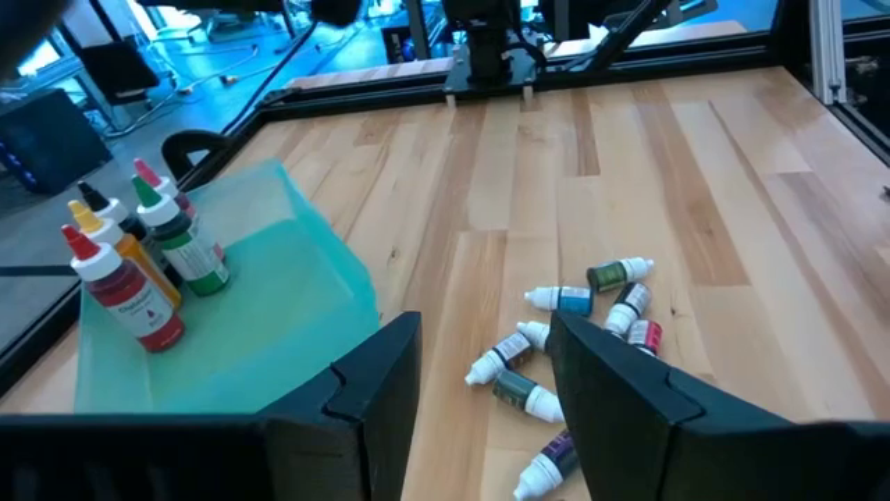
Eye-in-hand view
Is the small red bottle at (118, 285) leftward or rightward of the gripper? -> left
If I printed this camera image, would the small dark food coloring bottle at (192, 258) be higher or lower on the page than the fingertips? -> higher
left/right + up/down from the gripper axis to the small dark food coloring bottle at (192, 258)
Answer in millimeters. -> left 233 millimeters, down 80 millimeters
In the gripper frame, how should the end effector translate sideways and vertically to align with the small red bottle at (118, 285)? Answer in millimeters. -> left 252 millimeters, down 78 millimeters
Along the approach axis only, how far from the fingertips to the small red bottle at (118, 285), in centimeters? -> about 20.2 centimeters
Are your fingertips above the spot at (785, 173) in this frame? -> no
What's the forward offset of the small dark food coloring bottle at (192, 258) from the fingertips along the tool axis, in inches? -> about 10.5 inches
